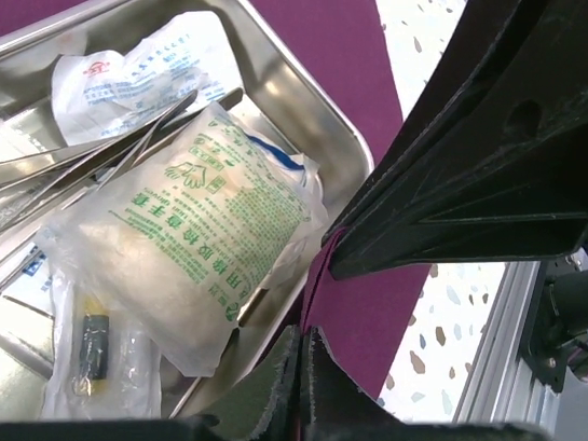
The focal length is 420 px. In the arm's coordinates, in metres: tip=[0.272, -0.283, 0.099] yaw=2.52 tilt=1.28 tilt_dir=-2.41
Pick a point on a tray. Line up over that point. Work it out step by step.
Tray: at (286, 107)
Going straight down, the gripper lands at: (232, 353)
Error right in the image ≈ 0.031 m
Error up in the image ≈ 0.170 m
Image right, in the arm's axes = (cos(yaw), sin(yaw)) = (cos(2.52), sin(2.52)) = (-0.813, 0.582)
Image up, in the arm's axes = (-sin(yaw), cos(yaw)) = (-0.582, -0.813)
Move = error right × image right + error up × image up = 0.031 × (-0.813, 0.582) + 0.170 × (-0.582, -0.813) = (-0.124, -0.120) m
Goal = tip + move = (0.272, -0.283) + (-0.124, -0.120) = (0.148, -0.403) m
Length of the move = √((-0.124)² + (-0.120)²) = 0.173 m
Already lined up (within 0.02 m)? 0.173 ≥ 0.02, so no
